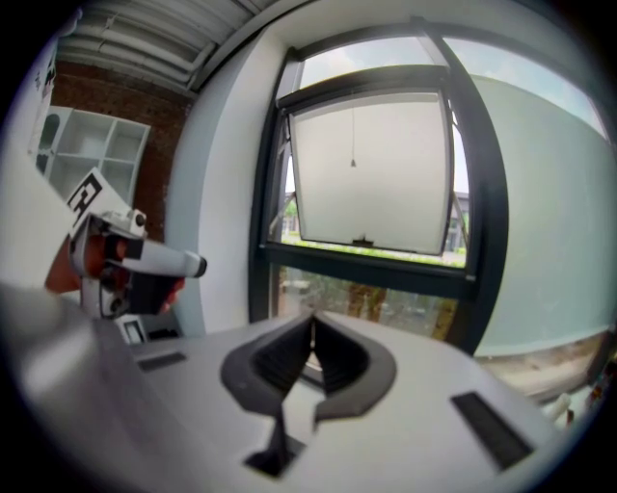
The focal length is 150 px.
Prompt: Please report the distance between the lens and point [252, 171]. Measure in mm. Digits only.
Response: 646

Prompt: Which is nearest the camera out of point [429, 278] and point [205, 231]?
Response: point [429, 278]

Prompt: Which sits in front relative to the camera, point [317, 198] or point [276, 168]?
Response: point [276, 168]

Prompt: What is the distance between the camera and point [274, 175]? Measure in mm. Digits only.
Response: 661

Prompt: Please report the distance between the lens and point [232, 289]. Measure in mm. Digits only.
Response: 620

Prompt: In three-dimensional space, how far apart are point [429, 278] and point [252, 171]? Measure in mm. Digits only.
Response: 843

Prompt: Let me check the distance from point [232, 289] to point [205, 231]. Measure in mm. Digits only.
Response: 299

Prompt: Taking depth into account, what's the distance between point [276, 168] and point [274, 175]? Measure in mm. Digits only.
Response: 48

